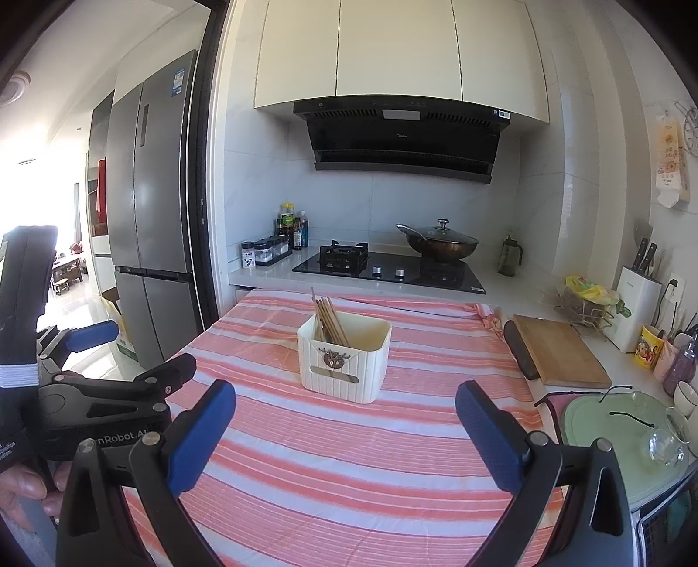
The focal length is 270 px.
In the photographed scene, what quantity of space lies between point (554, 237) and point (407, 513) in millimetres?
991

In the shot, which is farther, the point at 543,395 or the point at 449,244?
the point at 449,244

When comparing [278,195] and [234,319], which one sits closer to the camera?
[234,319]

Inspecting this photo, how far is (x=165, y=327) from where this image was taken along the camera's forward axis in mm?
1195

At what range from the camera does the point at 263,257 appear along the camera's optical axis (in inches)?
43.59

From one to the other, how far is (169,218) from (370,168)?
959mm

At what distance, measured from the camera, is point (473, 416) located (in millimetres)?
98

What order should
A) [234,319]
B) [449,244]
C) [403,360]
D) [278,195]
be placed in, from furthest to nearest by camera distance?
1. [278,195]
2. [449,244]
3. [234,319]
4. [403,360]

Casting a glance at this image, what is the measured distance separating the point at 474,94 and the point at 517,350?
920 mm

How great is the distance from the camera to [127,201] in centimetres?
97.9

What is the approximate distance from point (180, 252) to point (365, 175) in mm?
974

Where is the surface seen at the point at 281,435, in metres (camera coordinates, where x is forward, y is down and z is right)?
(0.404, 0.227, -0.107)

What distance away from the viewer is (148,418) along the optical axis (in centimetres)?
9.0

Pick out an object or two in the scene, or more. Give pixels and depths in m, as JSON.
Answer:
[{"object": "wooden cutting board", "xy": [563, 351], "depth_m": 0.488}, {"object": "holder", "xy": [345, 356], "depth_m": 0.453}]

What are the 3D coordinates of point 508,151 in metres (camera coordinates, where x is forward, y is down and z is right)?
(1.029, -0.772, 0.841)

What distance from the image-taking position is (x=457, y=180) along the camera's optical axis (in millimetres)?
1173

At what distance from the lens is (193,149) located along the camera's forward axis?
76.6 cm

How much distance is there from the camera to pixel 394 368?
1.925 feet
